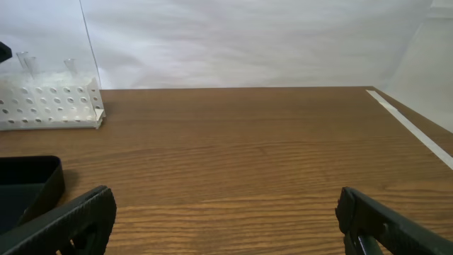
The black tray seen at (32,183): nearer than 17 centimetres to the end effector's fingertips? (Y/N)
N

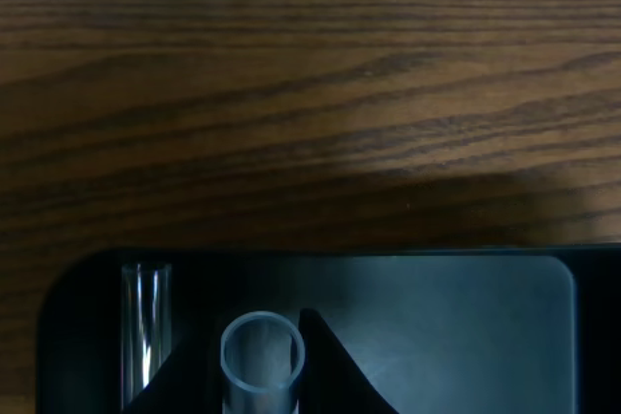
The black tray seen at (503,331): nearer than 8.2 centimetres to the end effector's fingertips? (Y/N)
N

